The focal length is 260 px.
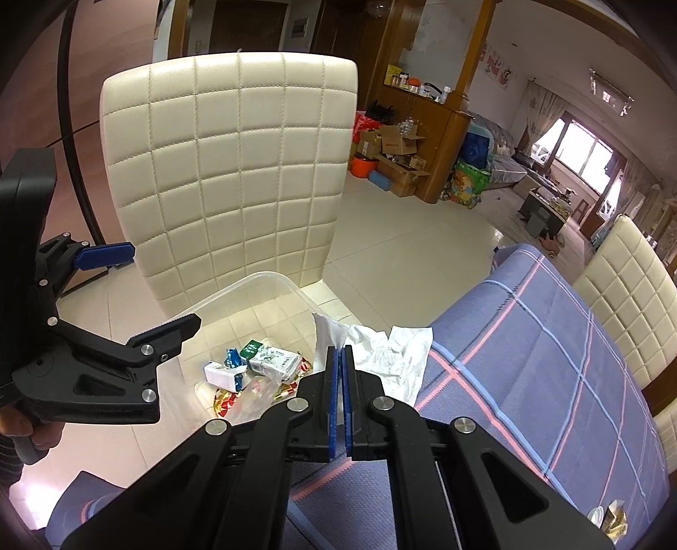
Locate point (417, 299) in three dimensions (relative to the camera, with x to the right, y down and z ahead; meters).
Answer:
(0.418, 0.062, 1.333)

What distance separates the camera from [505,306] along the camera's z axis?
266 mm

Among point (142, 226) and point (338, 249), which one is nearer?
point (142, 226)

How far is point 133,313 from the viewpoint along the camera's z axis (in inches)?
37.01

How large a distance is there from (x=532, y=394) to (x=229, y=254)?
481mm

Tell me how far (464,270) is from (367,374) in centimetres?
170.2

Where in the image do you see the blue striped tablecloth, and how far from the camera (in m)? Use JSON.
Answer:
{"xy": [550, 360], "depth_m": 0.225}

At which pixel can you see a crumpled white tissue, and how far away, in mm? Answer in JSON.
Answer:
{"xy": [381, 356], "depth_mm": 141}

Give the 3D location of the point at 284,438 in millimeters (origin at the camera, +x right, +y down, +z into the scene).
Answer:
(-15, 42, 63)

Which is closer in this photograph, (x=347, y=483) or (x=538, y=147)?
(x=347, y=483)

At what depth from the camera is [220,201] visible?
0.35 meters

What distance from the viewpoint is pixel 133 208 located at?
254 millimetres

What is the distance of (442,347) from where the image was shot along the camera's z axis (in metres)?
0.21

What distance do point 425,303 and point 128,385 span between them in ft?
4.46

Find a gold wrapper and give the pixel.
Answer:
(616, 514)

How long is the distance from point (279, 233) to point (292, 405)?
0.42 metres

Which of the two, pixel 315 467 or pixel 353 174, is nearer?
pixel 315 467

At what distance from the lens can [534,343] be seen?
23.7 centimetres

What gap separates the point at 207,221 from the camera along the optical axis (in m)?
0.35

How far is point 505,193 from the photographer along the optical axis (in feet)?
9.90
